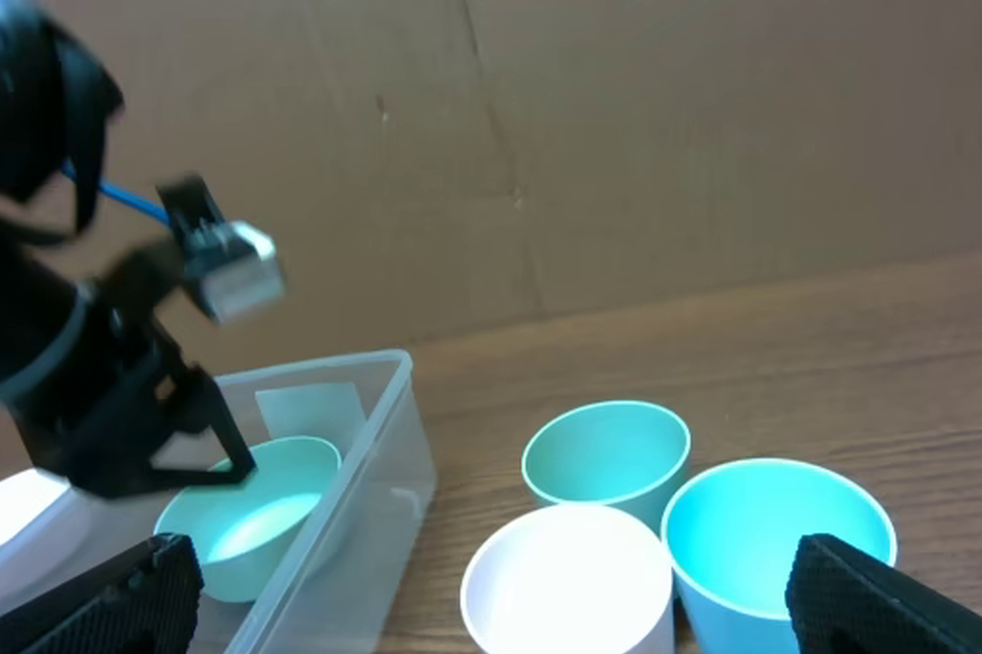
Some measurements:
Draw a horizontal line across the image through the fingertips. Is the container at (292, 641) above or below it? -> below
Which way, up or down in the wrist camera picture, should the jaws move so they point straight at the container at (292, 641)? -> down
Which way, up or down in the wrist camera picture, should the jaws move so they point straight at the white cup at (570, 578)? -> down
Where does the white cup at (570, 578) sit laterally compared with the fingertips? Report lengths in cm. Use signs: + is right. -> 3.2
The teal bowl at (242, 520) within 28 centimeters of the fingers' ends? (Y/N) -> N
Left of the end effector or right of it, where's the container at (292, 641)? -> left
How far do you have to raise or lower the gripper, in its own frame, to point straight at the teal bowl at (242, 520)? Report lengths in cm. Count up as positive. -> -22.4
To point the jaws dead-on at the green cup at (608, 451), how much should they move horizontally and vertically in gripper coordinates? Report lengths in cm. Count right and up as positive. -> 6.3, -11.6
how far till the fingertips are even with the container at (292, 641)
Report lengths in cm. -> 10.4
